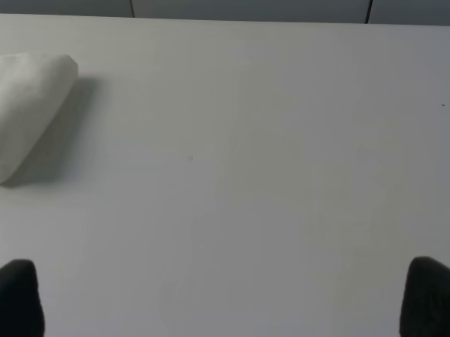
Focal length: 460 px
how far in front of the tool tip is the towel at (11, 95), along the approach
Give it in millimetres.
378
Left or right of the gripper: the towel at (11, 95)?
left
